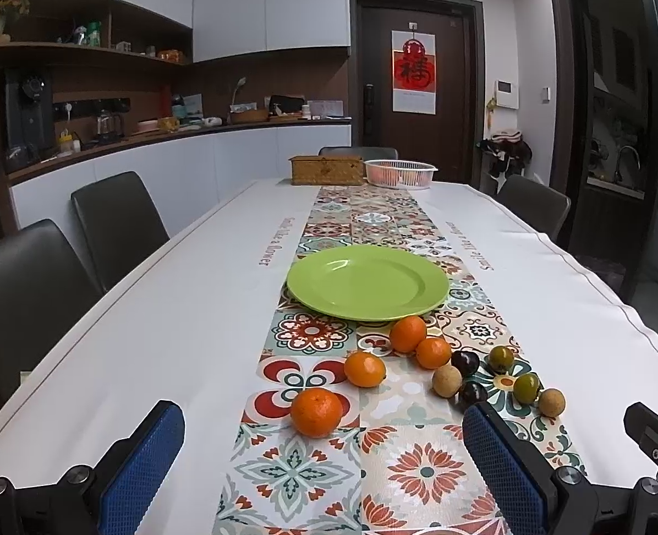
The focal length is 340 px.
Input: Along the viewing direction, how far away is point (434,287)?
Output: I'd say 43.2 centimeters.
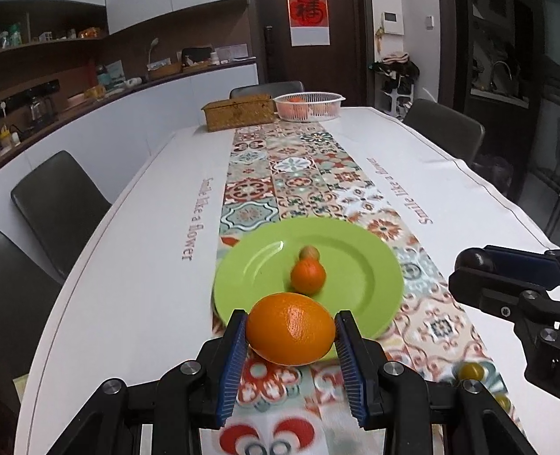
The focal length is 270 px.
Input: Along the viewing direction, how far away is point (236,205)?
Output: I'd say 48.5 centimeters.
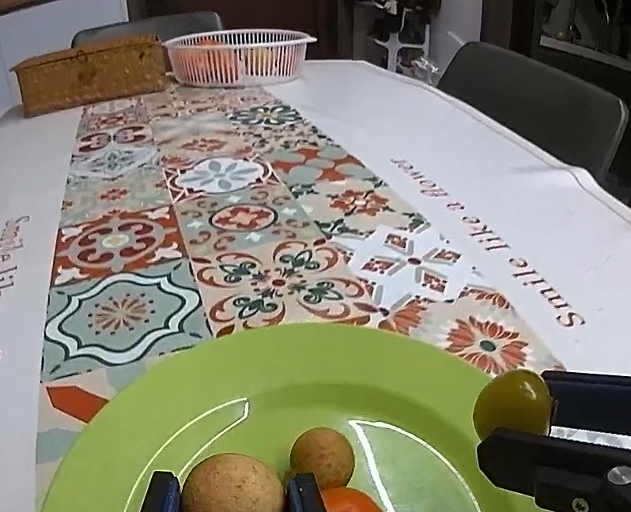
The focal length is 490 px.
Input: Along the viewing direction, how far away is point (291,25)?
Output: I'd say 215.8 centimeters.
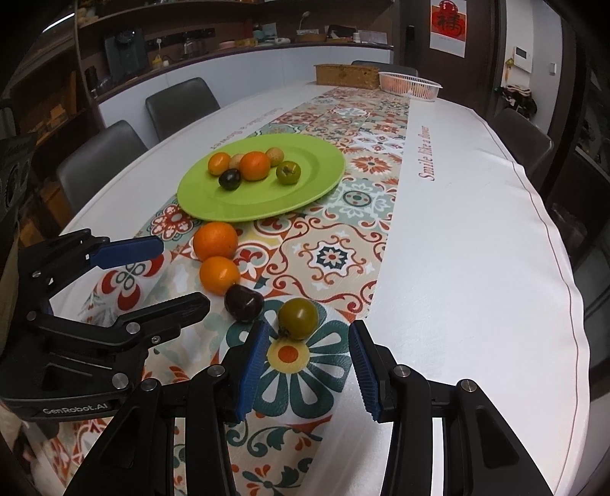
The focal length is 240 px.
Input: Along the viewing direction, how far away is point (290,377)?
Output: I'd say 14.1 centimeters.
